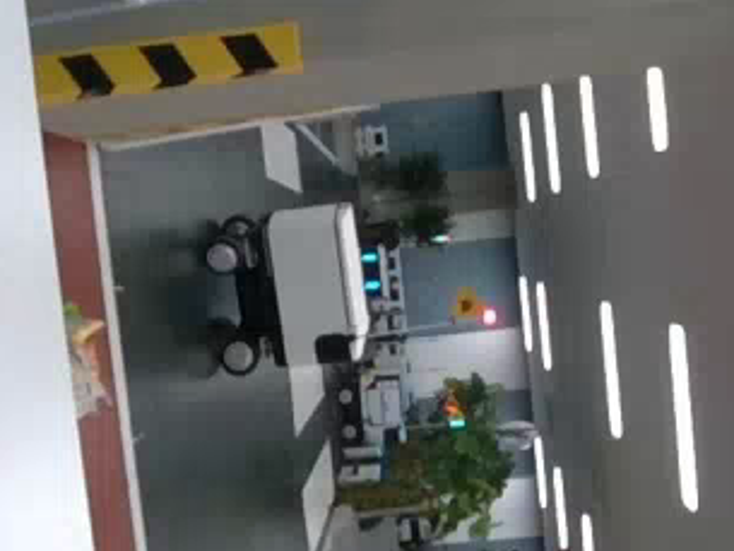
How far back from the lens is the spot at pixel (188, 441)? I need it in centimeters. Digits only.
385.6

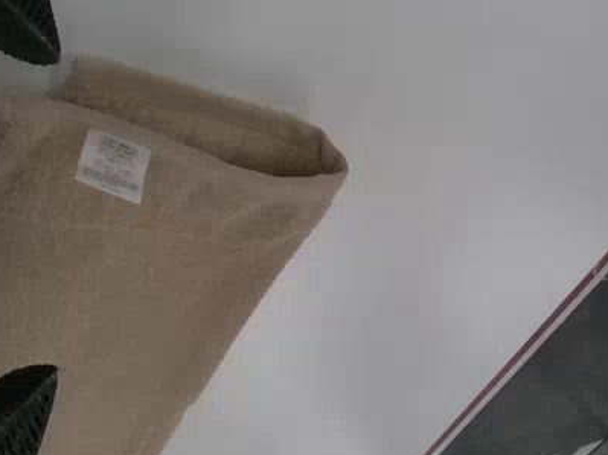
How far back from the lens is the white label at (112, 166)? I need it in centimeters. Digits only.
25.9

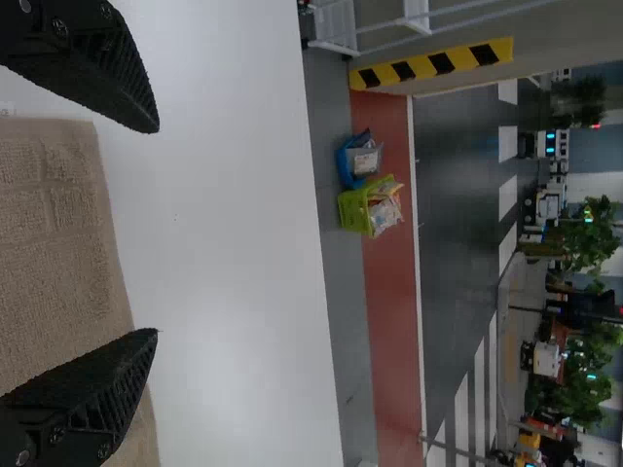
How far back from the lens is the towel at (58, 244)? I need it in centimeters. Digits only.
22.9

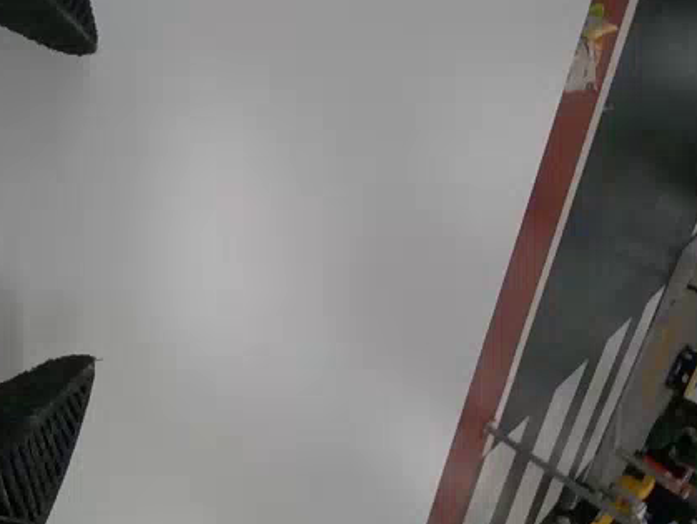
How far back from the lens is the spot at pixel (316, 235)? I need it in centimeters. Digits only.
35.9

